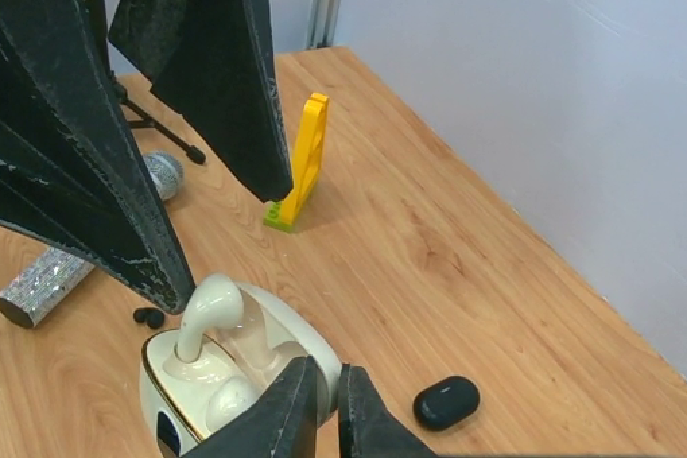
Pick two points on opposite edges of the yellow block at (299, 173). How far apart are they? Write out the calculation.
Actual span ≈ 14.2 cm
Edge pixels: (280, 228), (327, 97)
Span in pixels = sqrt((327 - 280)^2 + (228 - 97)^2) = 139 px
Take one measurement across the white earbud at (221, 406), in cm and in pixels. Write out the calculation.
Actual span ≈ 1.4 cm
Edge pixels: (206, 419), (250, 383)
Span in pixels = sqrt((250 - 206)^2 + (419 - 383)^2) = 57 px
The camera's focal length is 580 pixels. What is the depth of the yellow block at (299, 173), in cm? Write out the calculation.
Depth = focal length * actual span / span in pixels = 580 * 14.2 / 139 = 59.3 cm
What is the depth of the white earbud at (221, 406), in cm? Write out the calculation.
Depth = focal length * actual span / span in pixels = 580 * 1.4 / 57 = 14.2 cm
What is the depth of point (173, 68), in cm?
18.4
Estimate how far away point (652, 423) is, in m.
0.56
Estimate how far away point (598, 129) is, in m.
0.60
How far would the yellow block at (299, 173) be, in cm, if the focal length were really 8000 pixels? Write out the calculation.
Depth = focal length * actual span / span in pixels = 8000 * 14.2 / 139 = 817.3 cm
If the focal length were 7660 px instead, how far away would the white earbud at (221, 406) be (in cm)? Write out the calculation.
Depth = focal length * actual span / span in pixels = 7660 * 1.4 / 57 = 188.1 cm
